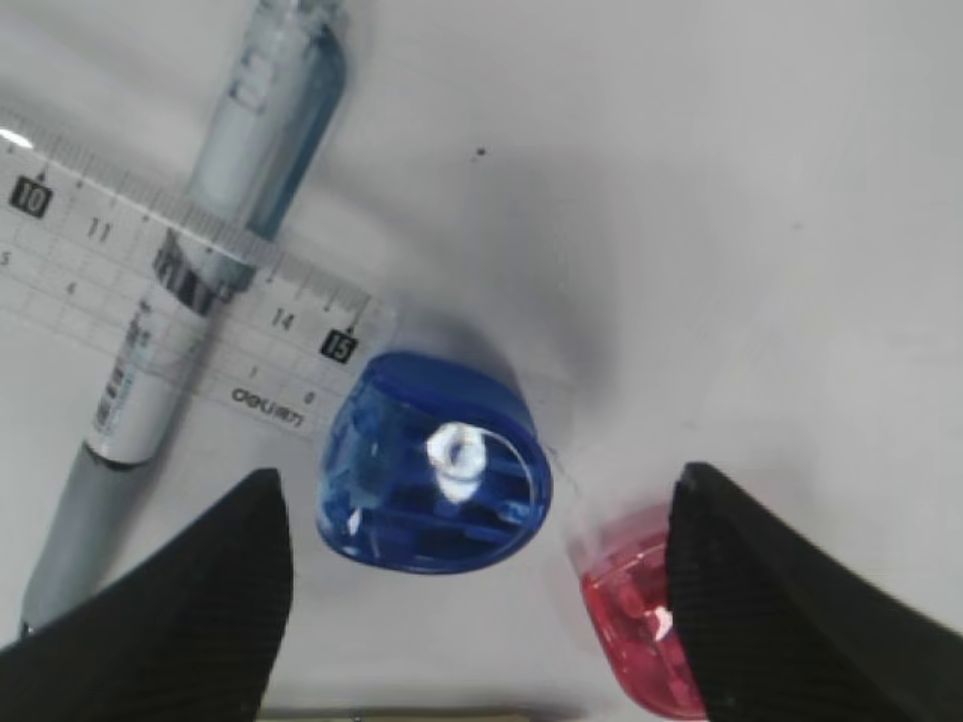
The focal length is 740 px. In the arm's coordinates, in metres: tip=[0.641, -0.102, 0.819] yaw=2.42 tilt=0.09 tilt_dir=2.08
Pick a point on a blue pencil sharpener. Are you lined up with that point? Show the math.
Blue pencil sharpener: pixel (437, 477)
Going straight down, the gripper lands at: (471, 456)
Error right in the image ≈ -0.007 m
Error up in the image ≈ -0.005 m
Image right, in the arm's axes = (cos(yaw), sin(yaw)) = (cos(2.42), sin(2.42)) = (-0.751, 0.661)
Image up, in the arm's axes = (-sin(yaw), cos(yaw)) = (-0.661, -0.751)
Move = error right × image right + error up × image up = -0.007 × (-0.751, 0.661) + (-0.005) × (-0.661, -0.751) = (0.009, -0.001) m
New position = tip + move = (0.641, -0.102) + (0.009, -0.001) = (0.650, -0.103) m
Length of the move = √(0.009² + (-0.001)²) = 0.009 m
Lined up (within 0.02 m)? 0.009 < 0.02, so yes
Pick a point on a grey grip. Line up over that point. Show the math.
Grey grip: pixel (98, 500)
Going straight down, the gripper lands at: (471, 456)
Error right in the image ≈ -0.066 m
Error up in the image ≈ -0.009 m
Image right, in the arm's axes = (cos(yaw), sin(yaw)) = (cos(2.42), sin(2.42)) = (-0.751, 0.661)
Image up, in the arm's axes = (-sin(yaw), cos(yaw)) = (-0.661, -0.751)
Move = error right × image right + error up × image up = -0.066 × (-0.751, 0.661) + (-0.009) × (-0.661, -0.751) = (0.056, -0.037) m
New position = tip + move = (0.641, -0.102) + (0.056, -0.037) = (0.697, -0.139) m
Length of the move = √(0.056² + (-0.037)²) = 0.067 m
Already lined up (within 0.02 m)? 0.067 ≥ 0.02, so no
